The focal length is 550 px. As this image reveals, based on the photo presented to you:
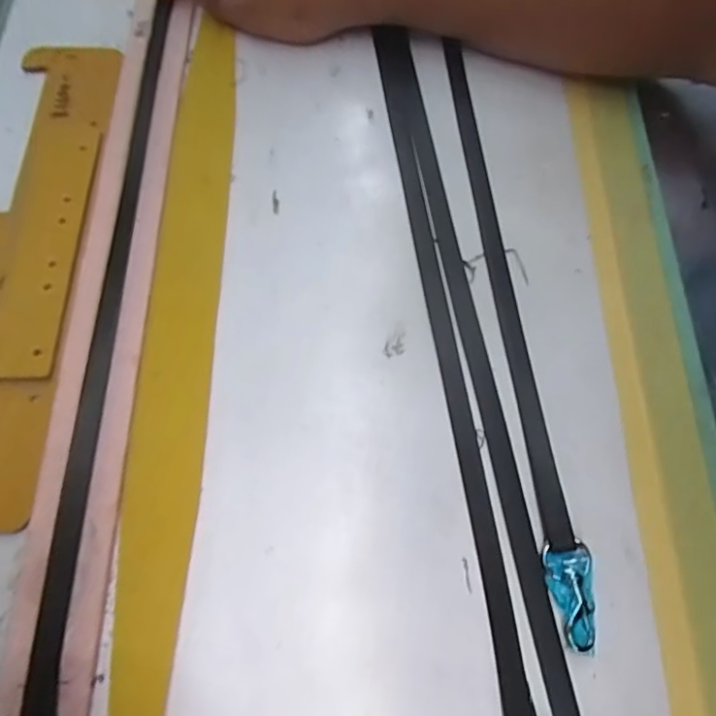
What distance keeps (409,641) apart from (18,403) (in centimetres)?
23.6

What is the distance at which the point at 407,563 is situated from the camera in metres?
0.272

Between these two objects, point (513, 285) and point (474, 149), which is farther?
point (474, 149)

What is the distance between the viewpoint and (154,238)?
344 millimetres

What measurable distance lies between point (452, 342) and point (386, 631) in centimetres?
15.3

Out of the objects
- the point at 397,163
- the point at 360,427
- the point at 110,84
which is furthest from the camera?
the point at 110,84

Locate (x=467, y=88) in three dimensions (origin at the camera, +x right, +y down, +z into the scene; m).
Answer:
(0.076, -0.185, 0.383)

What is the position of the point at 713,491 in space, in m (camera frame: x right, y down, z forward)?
(0.184, 0.069, 0.273)

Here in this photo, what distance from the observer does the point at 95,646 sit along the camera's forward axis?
0.261 meters

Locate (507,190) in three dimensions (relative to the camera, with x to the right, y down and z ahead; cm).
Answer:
(9.6, -10.7, 35.2)

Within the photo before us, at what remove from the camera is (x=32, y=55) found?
0.404 metres

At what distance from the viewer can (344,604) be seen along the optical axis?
0.267 m

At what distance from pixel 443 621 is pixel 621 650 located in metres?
0.083

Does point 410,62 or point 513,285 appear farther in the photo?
point 410,62

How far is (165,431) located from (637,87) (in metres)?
0.371

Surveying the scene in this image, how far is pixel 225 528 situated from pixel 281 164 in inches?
8.89

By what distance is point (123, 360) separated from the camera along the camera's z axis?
0.313m

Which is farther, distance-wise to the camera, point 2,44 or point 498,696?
point 2,44

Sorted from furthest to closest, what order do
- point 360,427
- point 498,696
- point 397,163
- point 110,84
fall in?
point 110,84
point 397,163
point 360,427
point 498,696

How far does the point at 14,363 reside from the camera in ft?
1.018

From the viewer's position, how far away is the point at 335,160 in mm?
369

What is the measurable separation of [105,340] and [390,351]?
0.158 metres

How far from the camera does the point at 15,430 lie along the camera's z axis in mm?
301
